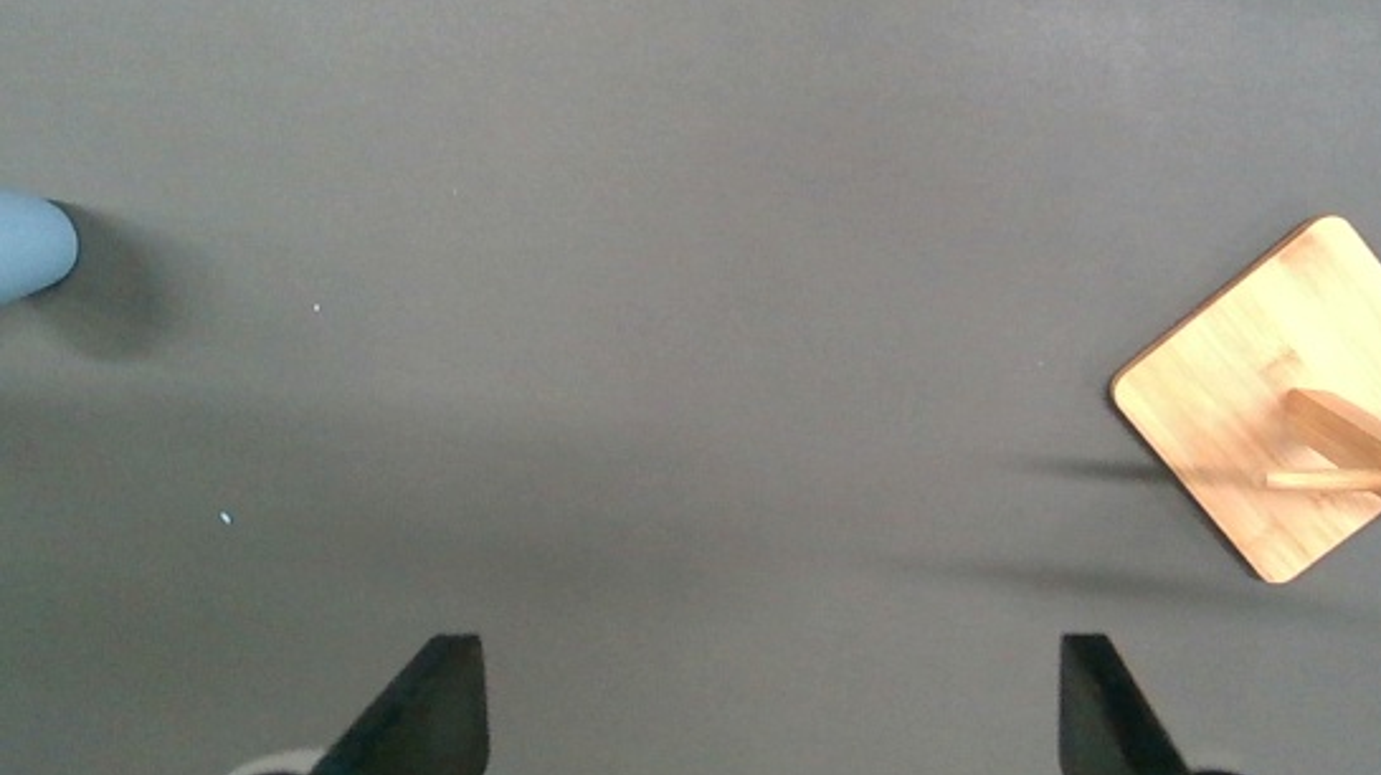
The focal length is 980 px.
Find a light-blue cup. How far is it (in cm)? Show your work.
Pixel: (36, 231)
Edges: (39, 198), (39, 289)
Size in pixels = 289 − 198 = 91 px
Real size ≈ 5.3 cm
Distance = focal length × real size ÷ size in pixels = 980 × 5.3 ÷ 91 = 57.1 cm
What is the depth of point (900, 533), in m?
0.585
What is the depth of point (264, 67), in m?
0.562
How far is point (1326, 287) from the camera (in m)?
0.540
